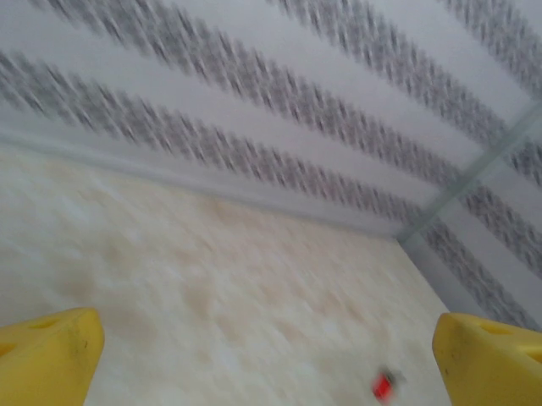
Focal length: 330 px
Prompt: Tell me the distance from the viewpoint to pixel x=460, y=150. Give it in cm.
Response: 78.6

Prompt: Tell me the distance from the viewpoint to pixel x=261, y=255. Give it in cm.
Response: 53.3

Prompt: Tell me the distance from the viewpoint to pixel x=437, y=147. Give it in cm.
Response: 75.6

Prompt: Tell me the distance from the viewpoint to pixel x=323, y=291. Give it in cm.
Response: 55.0

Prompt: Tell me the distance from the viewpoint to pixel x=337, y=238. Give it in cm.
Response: 71.8

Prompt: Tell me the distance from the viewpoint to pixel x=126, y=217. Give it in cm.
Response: 44.1

